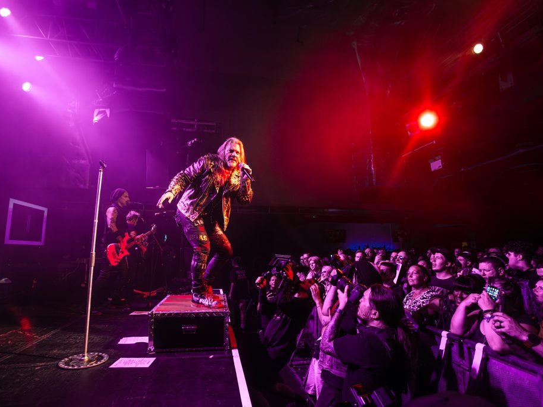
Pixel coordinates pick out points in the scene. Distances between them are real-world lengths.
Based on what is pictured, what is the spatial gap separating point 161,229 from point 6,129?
17.8ft

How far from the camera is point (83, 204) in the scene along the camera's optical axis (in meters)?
9.96

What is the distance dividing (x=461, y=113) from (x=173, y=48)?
308 inches

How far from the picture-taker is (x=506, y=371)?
2096 mm

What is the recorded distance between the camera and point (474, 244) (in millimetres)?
13957

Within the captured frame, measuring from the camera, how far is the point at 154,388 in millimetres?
2331

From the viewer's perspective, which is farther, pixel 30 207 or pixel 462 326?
pixel 30 207

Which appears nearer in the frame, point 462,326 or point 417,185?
point 462,326

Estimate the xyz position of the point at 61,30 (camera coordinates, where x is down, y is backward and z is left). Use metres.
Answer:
(-4.26, -6.85, 5.16)

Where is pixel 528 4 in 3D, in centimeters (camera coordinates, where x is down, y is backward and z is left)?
(-384, -538, -496)

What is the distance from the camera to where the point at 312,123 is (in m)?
11.2

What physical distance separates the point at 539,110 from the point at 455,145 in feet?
8.86

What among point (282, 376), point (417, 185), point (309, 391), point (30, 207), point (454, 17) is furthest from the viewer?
point (417, 185)

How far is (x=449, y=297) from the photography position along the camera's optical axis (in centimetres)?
331

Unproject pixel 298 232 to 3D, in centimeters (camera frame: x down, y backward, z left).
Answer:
(137, -1314, -126)

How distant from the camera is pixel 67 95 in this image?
8649 millimetres

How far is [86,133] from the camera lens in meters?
9.13

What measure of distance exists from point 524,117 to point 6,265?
560 inches

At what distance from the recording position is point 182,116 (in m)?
10.1

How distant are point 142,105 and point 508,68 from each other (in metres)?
9.01

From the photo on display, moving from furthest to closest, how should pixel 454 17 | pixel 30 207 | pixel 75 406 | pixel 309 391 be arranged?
pixel 30 207 → pixel 454 17 → pixel 309 391 → pixel 75 406

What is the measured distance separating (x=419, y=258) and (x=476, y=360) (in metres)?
6.67

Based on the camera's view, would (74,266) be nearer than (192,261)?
No
